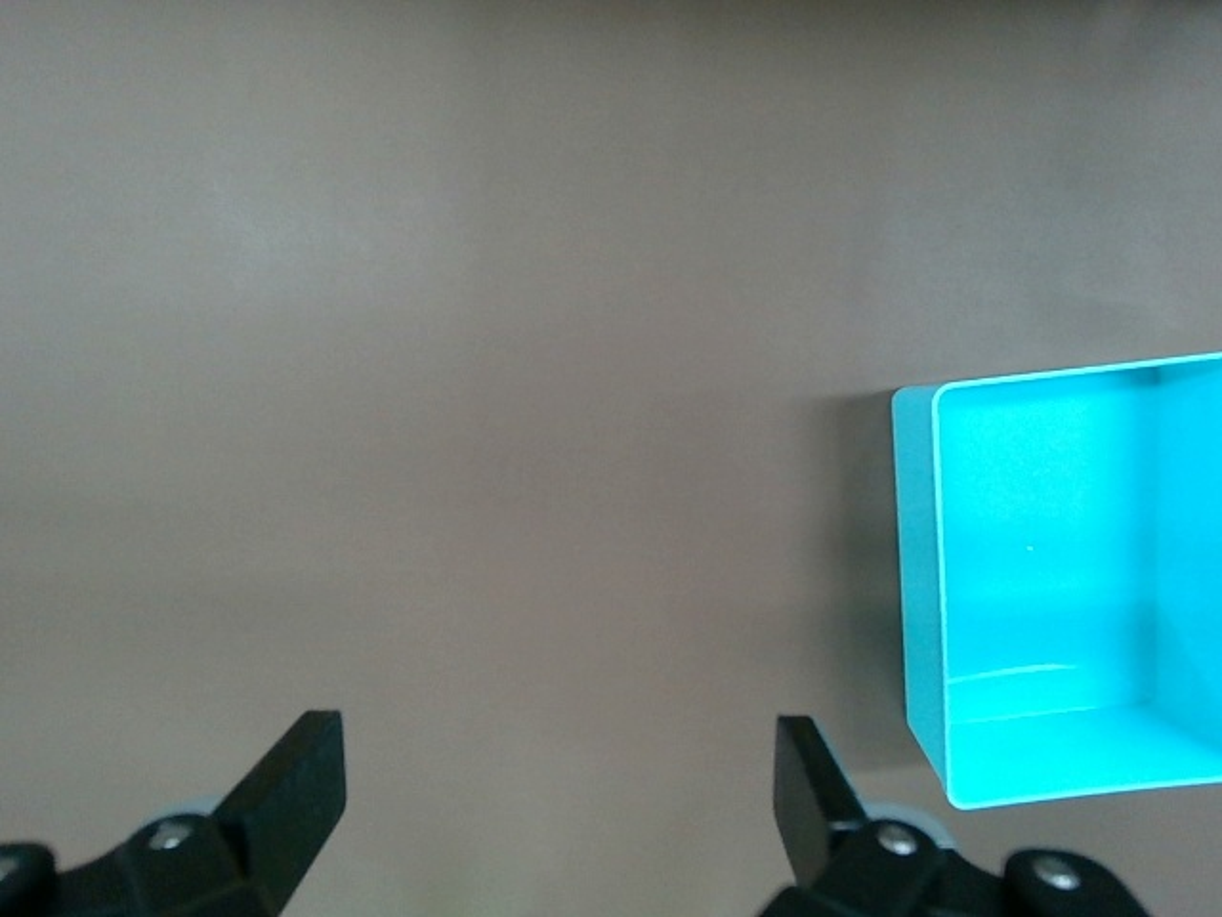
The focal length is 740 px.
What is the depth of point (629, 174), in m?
0.574
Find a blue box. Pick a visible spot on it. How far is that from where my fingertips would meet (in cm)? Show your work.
Where the fingertips would meet: at (567, 730), depth ≈ 16.4 cm
Blue box: at (1058, 491), depth ≈ 61.7 cm
Forward = object depth - fingertip depth = 61.7 - 16.4 = 45.3 cm
Right of the fingertips ≈ 38.3 cm
Down from the fingertips ≈ -3.4 cm
Distance = √(forward² + right² + down²) = √(45.3² + 38.3² + (-3.4)²) = 59.4 cm
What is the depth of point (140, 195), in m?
0.572
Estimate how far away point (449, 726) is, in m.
0.643
